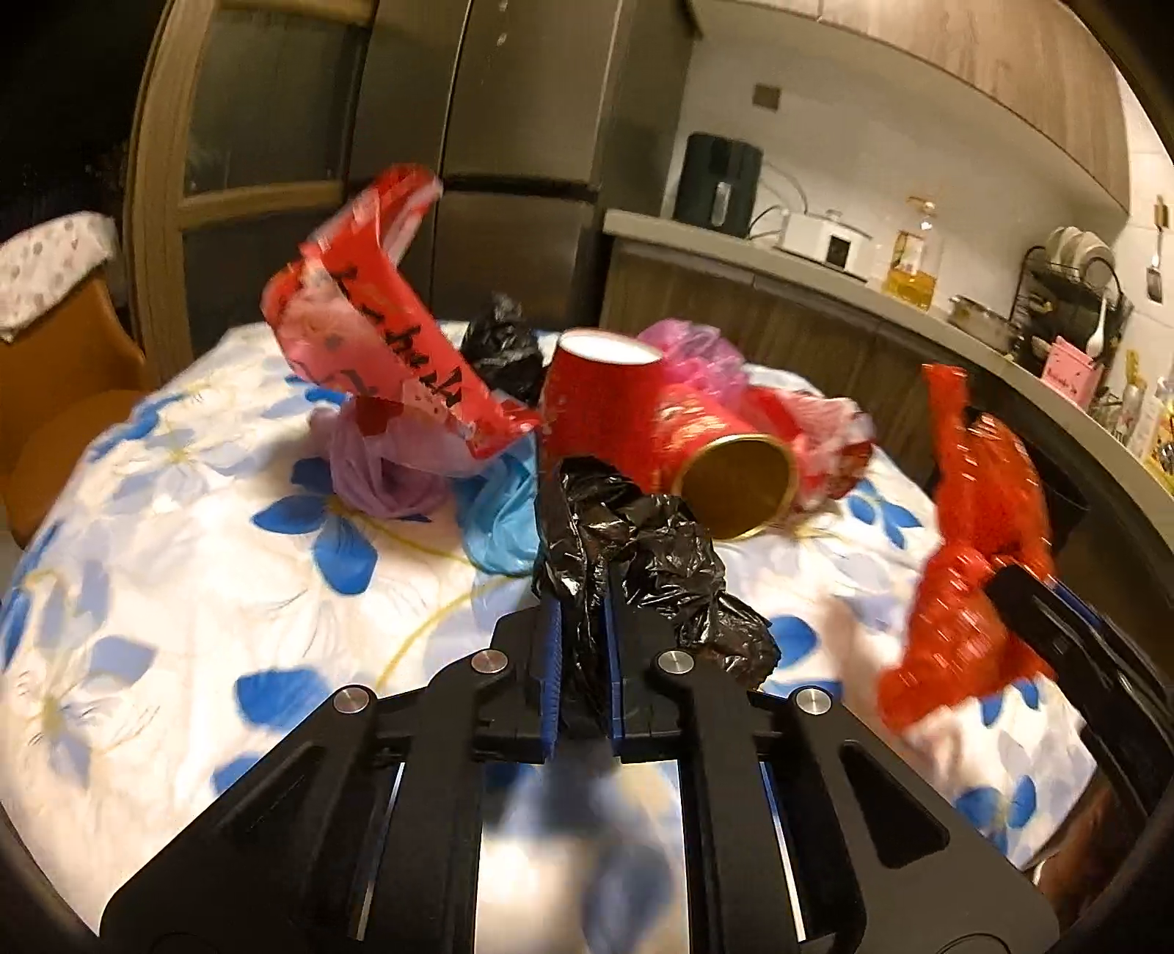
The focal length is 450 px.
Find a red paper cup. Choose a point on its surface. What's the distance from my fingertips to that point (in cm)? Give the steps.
Where the fingertips would meet: at (581, 583), depth ~ 13.1 cm
Red paper cup: at (601, 389), depth ~ 19.3 cm
Ahead = object depth - fingertip depth = 19.3 - 13.1 = 6.2 cm
Right of the fingertips ~ 0.8 cm
Down from the fingertips ~ -6.9 cm
Straight-line distance = sqrt(ahead**2 + right**2 + down**2) = sqrt(6.2**2 + 0.8**2 + (-6.9)**2) = 9.3 cm
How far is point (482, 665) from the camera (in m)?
0.077
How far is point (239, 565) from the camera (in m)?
0.147
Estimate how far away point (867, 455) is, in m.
0.245
